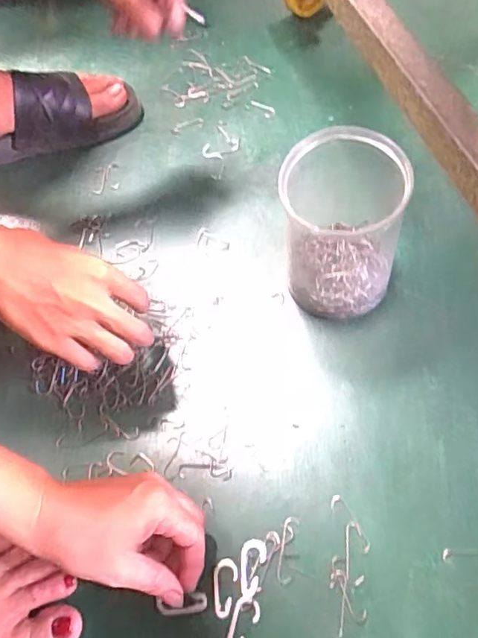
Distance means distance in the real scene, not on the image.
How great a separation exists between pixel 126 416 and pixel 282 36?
1.949ft

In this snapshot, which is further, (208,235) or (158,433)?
(208,235)

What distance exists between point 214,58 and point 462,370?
54.0 cm

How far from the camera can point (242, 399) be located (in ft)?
1.479

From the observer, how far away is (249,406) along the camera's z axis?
0.447 metres

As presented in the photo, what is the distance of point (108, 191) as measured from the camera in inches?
23.53

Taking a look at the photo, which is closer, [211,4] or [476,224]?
[476,224]

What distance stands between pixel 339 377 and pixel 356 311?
2.42 inches

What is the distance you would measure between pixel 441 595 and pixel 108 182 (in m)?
0.518

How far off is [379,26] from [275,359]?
0.984 ft

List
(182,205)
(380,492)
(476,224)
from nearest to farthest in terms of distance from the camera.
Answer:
(380,492) < (476,224) < (182,205)

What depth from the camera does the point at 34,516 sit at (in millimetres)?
314

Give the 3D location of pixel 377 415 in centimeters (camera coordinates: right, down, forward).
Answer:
(11.7, 8.2, 43.6)

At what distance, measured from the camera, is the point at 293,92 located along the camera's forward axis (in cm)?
66.4

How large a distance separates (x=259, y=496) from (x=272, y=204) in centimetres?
30.1

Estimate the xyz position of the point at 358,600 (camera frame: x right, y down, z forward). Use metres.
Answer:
(0.085, 0.199, 0.366)

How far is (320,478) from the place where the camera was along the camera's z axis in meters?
0.411

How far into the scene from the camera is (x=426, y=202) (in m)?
0.548

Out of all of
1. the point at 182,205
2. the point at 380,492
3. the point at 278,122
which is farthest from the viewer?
the point at 278,122

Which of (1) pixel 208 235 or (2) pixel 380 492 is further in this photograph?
(1) pixel 208 235

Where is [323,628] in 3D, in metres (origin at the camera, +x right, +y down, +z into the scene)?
(0.059, 0.215, 0.360)

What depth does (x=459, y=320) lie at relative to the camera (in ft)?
1.556

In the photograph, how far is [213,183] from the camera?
591 mm
